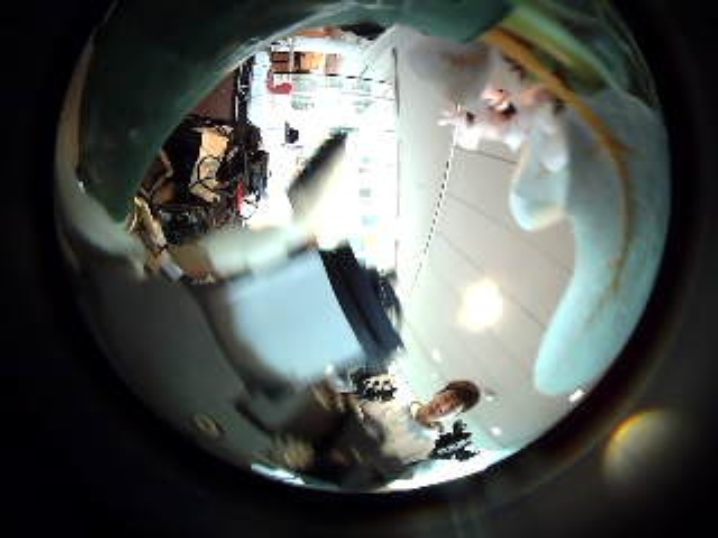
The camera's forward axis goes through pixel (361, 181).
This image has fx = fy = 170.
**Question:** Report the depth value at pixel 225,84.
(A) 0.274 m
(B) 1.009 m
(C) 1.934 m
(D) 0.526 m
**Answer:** (C)

